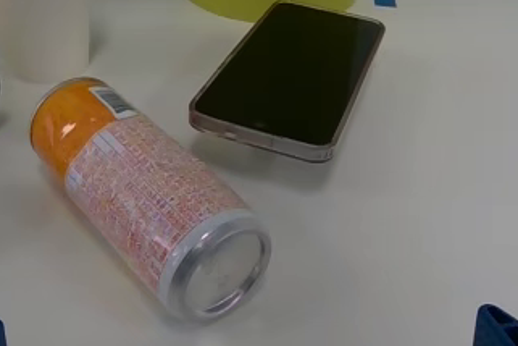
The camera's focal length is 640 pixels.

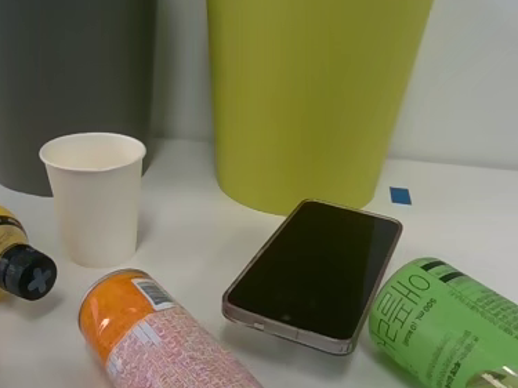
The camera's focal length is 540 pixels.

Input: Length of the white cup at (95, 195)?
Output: Approx. 3.9 inches
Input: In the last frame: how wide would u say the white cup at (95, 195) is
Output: Approx. 2.3 inches
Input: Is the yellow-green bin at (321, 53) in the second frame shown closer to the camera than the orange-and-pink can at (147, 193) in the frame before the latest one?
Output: No
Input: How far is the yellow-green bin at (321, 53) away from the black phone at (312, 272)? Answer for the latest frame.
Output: Approx. 6.8 inches
